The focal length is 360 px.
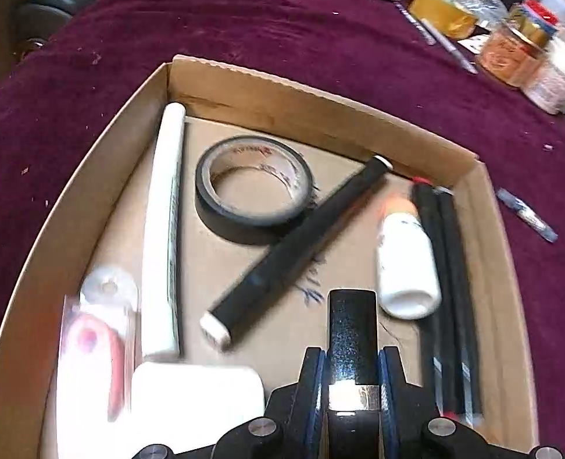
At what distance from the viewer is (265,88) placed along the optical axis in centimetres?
18.8

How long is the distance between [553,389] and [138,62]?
359 mm

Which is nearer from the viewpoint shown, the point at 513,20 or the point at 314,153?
the point at 314,153

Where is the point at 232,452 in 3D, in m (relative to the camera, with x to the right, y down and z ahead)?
(-0.013, 0.048, 0.067)

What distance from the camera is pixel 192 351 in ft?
0.434

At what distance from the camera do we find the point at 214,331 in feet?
0.409

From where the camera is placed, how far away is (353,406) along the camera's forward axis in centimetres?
9.6

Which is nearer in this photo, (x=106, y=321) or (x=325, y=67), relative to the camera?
(x=106, y=321)

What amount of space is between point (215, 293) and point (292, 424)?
7.9cm

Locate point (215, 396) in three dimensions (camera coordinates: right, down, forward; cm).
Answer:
(-2.3, 5.2, 10.4)

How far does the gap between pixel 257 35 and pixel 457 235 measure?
238 millimetres

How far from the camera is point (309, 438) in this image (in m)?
0.074

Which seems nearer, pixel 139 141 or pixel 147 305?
pixel 147 305

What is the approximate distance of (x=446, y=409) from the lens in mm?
126

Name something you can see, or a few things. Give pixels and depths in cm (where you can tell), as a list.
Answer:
- black tape roll (253, 192): 18.1 cm
- silver band (354, 398)
- white block (197, 399): 10.2 cm
- white bottle (407, 257): 15.0 cm
- open cardboard box (322, 99): 18.8 cm
- long white tube (166, 230): 14.7 cm

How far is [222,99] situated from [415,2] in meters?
0.438

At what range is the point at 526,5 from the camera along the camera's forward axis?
31.4cm

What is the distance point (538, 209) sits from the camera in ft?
0.830
